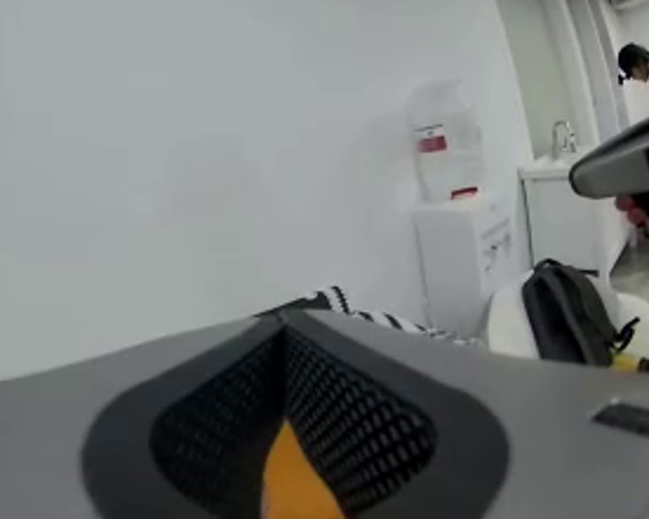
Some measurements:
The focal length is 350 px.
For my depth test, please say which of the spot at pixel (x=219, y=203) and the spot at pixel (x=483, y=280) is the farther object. The spot at pixel (x=483, y=280)
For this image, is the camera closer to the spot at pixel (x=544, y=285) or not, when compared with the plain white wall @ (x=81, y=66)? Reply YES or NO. NO
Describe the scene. A grey surface with a dark, mesh-lined recess fills the foreground, with an orange pointed piece in front of it. Behind it is a plain white wall, with a large clear water bottle on a white stand, a dark backpack and a sink area to the right. Part of a person's head shows at the upper right edge.
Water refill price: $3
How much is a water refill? $3
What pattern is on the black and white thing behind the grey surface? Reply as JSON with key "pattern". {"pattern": "stripes"}
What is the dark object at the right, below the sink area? It is a dark backpack.
